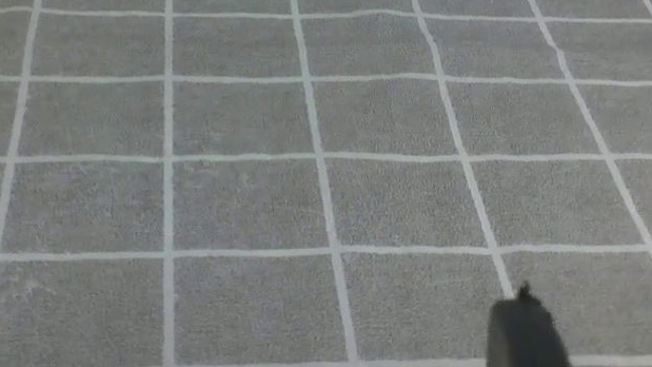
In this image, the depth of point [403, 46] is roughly 0.357 m.
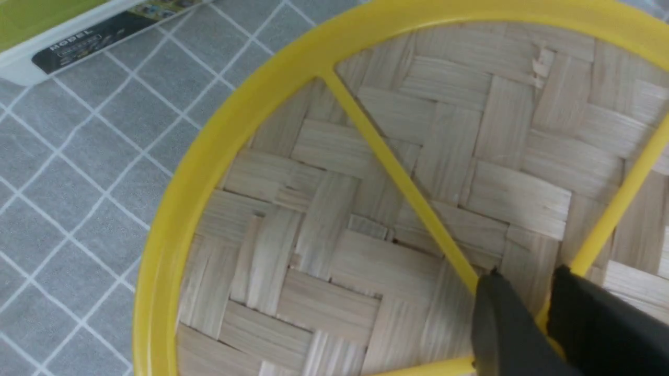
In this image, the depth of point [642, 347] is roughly 0.082 m.
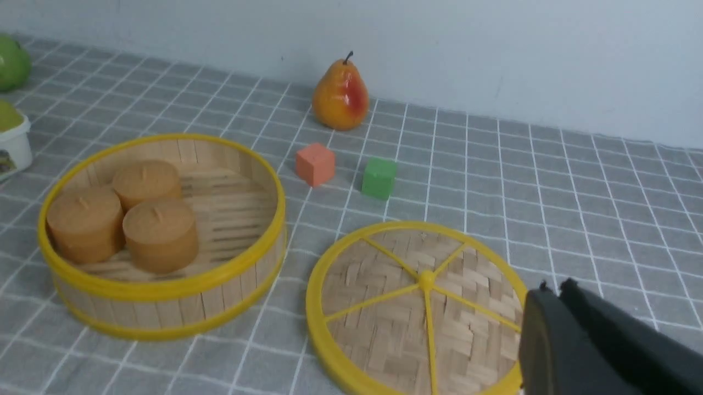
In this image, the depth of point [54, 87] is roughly 0.763 m.
